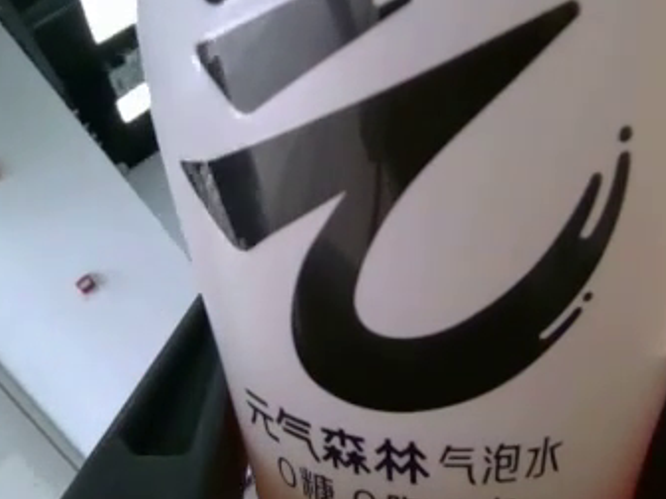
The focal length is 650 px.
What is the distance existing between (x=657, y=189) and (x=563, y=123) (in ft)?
0.040

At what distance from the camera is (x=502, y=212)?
0.190 feet

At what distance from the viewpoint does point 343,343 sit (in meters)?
0.067

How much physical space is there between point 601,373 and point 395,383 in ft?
0.074

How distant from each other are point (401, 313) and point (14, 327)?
13.633 ft

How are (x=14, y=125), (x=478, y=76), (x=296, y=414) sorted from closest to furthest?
(x=478, y=76) < (x=296, y=414) < (x=14, y=125)

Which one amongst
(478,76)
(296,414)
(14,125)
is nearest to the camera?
(478,76)

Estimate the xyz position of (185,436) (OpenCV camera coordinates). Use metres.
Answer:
(-0.019, 0.025, 0.086)

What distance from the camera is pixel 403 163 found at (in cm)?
5.7

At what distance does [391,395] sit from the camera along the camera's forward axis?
0.222 ft

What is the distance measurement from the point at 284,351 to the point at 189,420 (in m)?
0.026

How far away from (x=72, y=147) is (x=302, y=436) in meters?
4.166

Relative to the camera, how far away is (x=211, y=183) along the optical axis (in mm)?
65

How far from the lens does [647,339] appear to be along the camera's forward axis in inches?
2.66

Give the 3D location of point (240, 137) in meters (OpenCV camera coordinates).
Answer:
(-0.008, -0.010, 0.061)

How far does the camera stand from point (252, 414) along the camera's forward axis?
0.264ft

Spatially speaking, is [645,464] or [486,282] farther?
[645,464]

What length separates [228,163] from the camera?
6.3 centimetres

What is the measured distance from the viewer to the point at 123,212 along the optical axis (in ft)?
12.991

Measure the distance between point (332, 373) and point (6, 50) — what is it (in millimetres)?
4350

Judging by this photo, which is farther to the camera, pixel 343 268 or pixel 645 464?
pixel 645 464

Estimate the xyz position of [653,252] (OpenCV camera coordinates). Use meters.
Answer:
(0.032, 0.000, 0.062)

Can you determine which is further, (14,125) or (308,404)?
(14,125)
